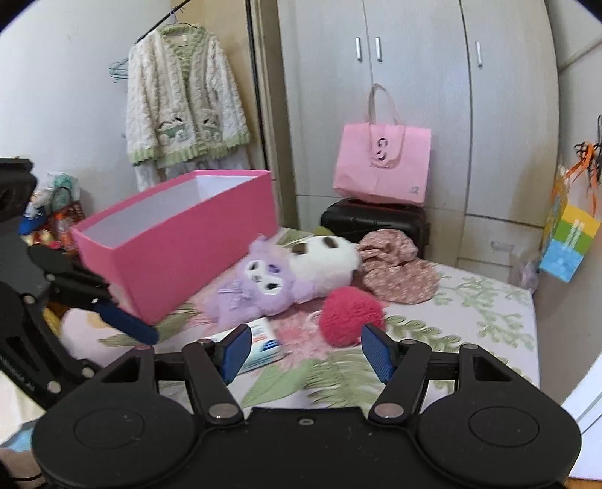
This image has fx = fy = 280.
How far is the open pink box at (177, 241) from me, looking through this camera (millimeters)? About 307 mm from the camera.
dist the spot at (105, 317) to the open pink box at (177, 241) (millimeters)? Around 147 mm, point to point.
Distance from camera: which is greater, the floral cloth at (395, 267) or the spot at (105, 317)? Probably the floral cloth at (395, 267).
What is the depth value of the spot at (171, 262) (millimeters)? Looks like 305 mm.
